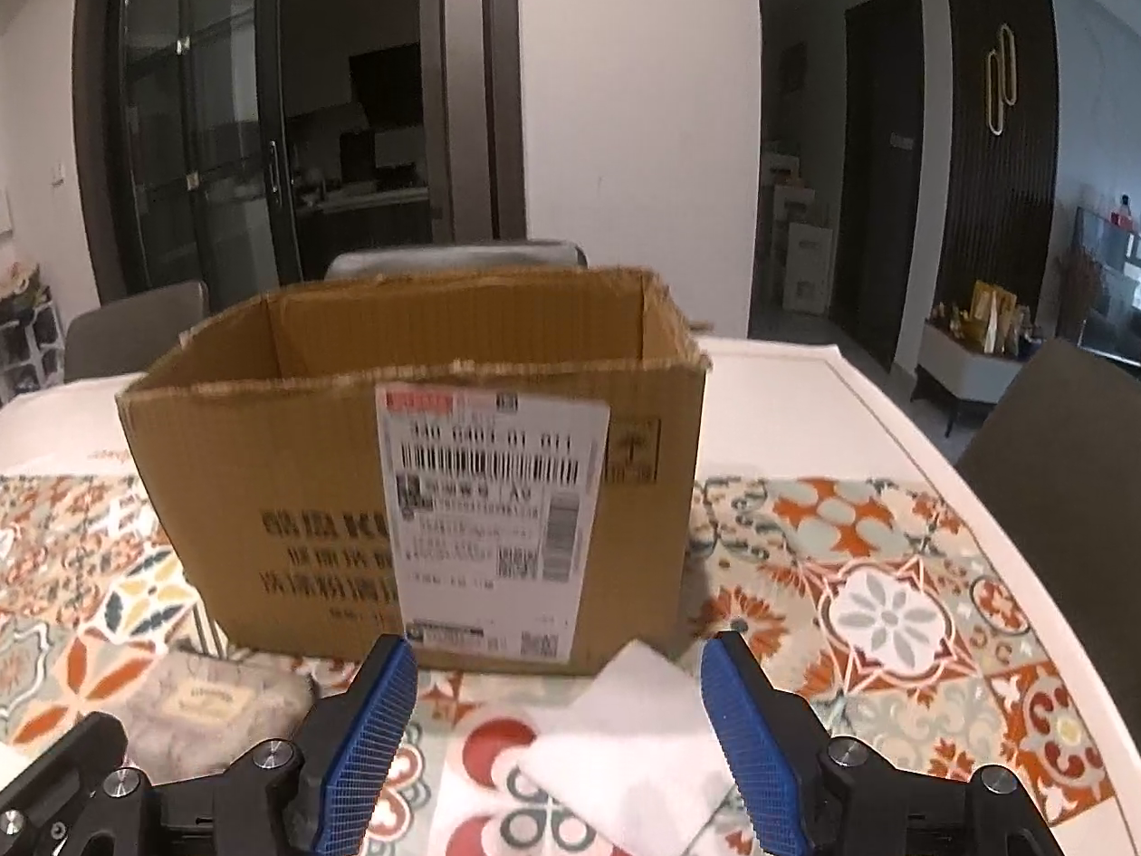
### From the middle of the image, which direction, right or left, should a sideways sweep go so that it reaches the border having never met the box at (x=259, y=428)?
right

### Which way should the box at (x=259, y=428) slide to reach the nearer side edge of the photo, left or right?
left

